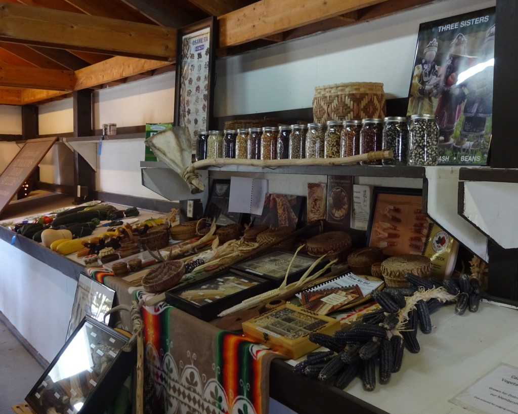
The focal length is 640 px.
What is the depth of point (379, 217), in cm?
266.3
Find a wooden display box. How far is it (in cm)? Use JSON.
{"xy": [289, 329], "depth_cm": 202.8}
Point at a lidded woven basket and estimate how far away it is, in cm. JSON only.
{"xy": [348, 101], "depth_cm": 239.4}
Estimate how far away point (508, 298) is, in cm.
218.5
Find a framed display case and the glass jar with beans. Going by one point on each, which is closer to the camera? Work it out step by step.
Framed display case: at (216, 293), depth ≈ 237.2 cm
Glass jar with beans: at (423, 140), depth ≈ 212.5 cm
Depths: 212.5 < 237.2
Answer: glass jar with beans
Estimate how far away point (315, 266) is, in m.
2.521
